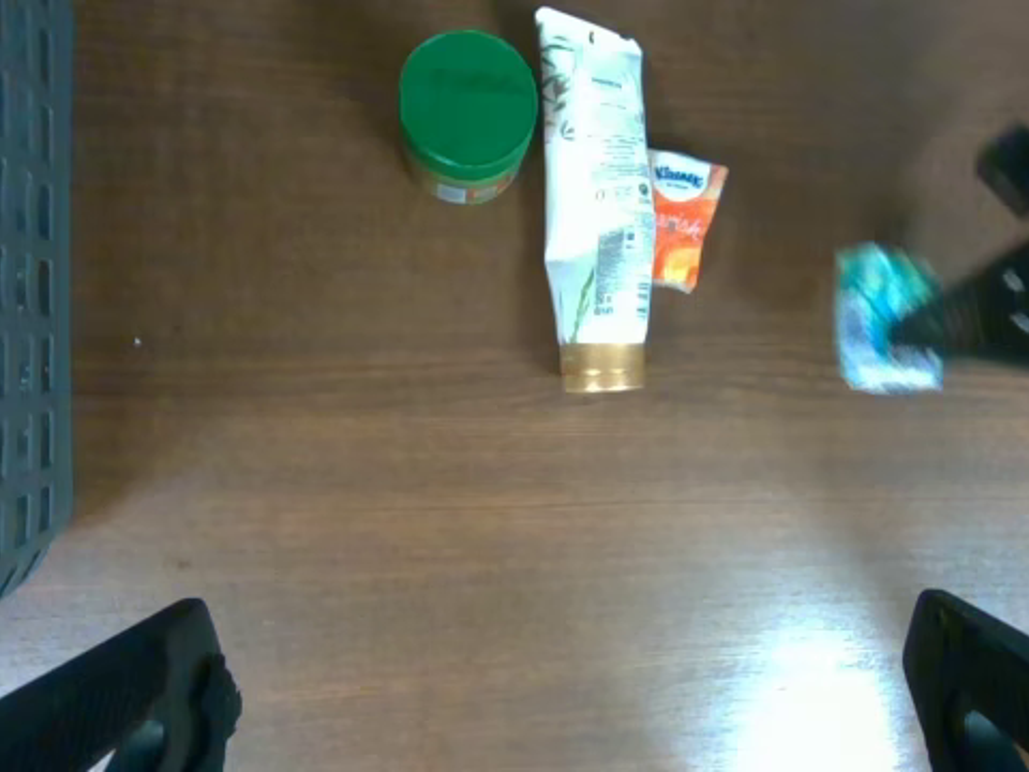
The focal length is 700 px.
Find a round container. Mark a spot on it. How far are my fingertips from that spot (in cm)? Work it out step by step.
Where the fingertips would meet: at (562, 634), depth ≈ 9.5 cm
Round container: at (468, 86), depth ≈ 32.8 cm
Ahead = object depth − fingertip depth = 32.8 − 9.5 = 23.3 cm
Right of the fingertips ≈ -4.7 cm
Down from the fingertips ≈ -17.6 cm
Distance = √(ahead² + right² + down²) = √(23.3² + (-4.7)² + (-17.6)²) = 29.6 cm
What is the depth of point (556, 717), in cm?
43.1
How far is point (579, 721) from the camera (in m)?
0.434
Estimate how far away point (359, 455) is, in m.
0.407
